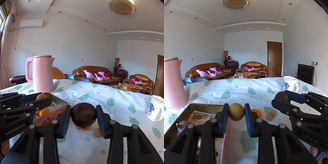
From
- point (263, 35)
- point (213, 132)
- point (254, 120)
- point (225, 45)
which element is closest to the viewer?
point (213, 132)

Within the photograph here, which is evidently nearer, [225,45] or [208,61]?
[208,61]

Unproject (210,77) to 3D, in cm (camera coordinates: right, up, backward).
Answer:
(-110.1, 15.4, -222.5)

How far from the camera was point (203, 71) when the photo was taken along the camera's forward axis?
7.144ft

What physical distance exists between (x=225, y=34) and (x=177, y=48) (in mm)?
3372

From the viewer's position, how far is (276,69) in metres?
4.166

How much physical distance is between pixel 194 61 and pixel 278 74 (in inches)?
167.07

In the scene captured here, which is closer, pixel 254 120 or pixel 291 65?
pixel 254 120

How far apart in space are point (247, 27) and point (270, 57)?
2.080 metres

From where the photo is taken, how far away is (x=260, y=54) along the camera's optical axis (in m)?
4.106

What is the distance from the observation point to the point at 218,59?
398.7cm

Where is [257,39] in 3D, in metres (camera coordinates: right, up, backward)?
(0.711, 2.408, -3.921)

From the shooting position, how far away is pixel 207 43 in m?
2.937

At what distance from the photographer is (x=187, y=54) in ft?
6.610

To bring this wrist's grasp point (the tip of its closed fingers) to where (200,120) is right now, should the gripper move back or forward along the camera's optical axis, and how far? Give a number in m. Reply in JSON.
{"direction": "forward", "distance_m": 0.069}

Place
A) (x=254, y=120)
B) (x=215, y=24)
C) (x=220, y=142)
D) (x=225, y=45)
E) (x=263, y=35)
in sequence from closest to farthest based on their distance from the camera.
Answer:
(x=254, y=120) < (x=220, y=142) < (x=215, y=24) < (x=263, y=35) < (x=225, y=45)

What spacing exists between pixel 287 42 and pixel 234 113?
4.101 m

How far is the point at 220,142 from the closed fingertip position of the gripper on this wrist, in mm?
110

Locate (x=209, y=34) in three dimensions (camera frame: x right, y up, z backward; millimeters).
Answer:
(-1687, 2351, -2897)

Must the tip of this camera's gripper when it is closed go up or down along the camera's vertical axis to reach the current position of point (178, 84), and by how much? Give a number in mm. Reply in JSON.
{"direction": "up", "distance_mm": 37}

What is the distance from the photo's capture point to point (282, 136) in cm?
5.1

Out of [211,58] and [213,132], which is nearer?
[213,132]

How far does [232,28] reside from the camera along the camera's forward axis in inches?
137.36

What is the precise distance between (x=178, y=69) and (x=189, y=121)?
0.228 m

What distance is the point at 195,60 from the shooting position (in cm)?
243.7

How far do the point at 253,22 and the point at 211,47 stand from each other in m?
2.408

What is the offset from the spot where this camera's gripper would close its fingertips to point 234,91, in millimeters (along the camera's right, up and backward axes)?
(-43, -11, -282)
